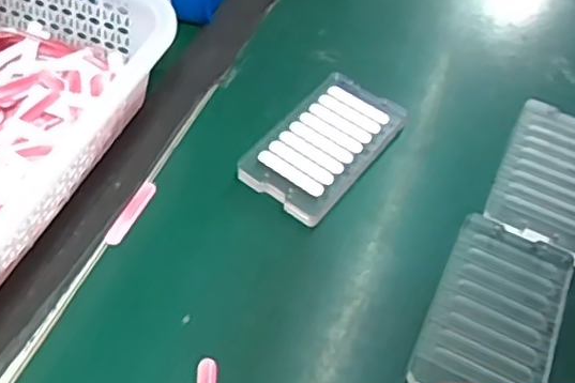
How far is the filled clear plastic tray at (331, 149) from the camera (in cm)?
47.5
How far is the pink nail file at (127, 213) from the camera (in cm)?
43.5
